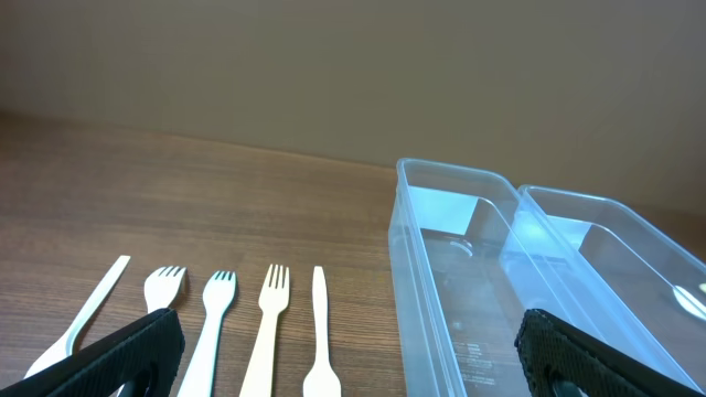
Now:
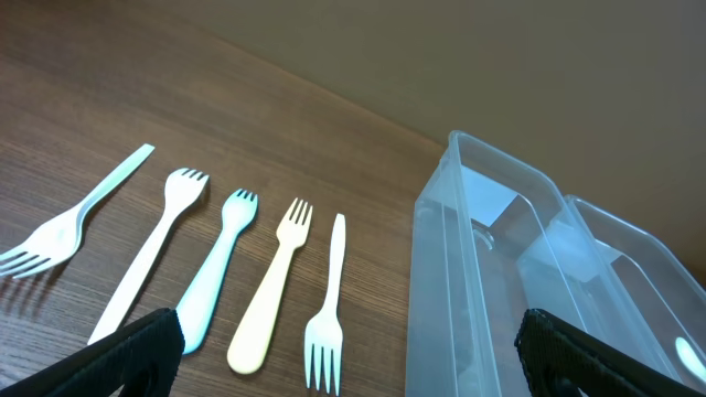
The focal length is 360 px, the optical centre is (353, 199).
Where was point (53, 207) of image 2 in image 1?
[42, 343]
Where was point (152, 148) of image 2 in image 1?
[128, 257]
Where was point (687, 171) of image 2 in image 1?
[633, 127]
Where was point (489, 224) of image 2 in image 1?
[463, 232]
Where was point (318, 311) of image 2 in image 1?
[311, 366]
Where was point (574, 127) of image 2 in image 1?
[517, 118]
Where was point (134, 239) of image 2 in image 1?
hidden
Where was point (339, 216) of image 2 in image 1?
[316, 269]
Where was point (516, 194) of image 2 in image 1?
[477, 198]
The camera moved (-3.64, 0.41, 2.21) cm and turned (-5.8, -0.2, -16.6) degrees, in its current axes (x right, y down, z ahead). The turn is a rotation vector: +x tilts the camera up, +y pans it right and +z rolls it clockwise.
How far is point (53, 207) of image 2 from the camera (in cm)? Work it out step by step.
In image 1: (42, 343)
Lens distortion: small
Corrected for the turn = (42, 343) rotated by (5.8, 0.2, 16.6) degrees = (29, 212)
Disparity in x = 29 - 53 = -24 px
Pixels from centre = 29 - 353 = -324 px
Depth = (focal length · move right - pixels from centre · move ahead) / disparity = (360 · (-3.64) - (-324) · 2.21) / (-24) = (-1310.4 - (-716.04)) / (-24) = -594.36 / (-24) = 24.8 cm
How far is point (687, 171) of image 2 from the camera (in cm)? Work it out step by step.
In image 1: (633, 127)
Lens distortion: small
Corrected for the turn = (633, 127) rotated by (5.8, 0.2, 16.6) degrees = (653, 174)
Disparity in x = 653 - 687 = -34 px
Pixels from centre = 653 - 353 = 300 px
Depth = (focal length · move right - pixels from centre · move ahead) / disparity = (360 · (-3.64) - 300 · 2.21) / (-34) = (-1310.4 - 663) / (-34) = -1973.4 / (-34) = 58.0 cm
